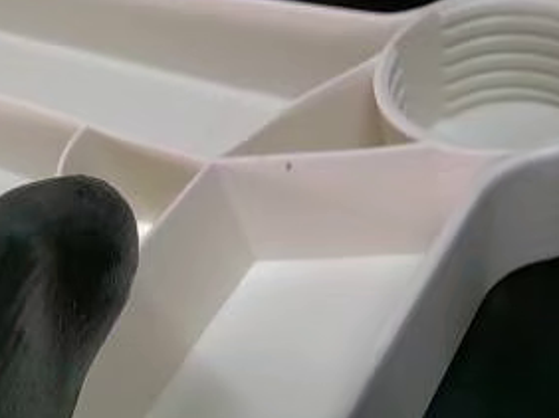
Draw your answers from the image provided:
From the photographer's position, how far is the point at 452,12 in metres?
0.167

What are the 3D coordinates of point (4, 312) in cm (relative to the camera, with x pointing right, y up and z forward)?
(-2.3, -0.9, 6.9)

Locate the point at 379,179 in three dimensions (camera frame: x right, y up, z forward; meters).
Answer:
(0.017, 0.005, 0.139)

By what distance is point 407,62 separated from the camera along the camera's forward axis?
0.167m

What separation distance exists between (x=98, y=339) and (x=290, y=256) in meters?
0.068

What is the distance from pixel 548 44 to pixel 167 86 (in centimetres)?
10.1

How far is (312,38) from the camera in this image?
183 mm

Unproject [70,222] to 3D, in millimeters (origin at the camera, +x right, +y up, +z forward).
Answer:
(-21, -1, 84)

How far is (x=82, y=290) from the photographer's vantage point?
87 mm

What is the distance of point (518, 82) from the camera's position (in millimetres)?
171

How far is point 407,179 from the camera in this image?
13.7 cm

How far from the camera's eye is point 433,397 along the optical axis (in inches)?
5.46

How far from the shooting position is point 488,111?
0.572ft

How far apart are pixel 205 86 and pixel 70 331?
0.446ft

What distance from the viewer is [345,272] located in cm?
15.3

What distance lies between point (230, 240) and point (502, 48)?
7.1cm

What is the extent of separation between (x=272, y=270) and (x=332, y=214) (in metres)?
0.019
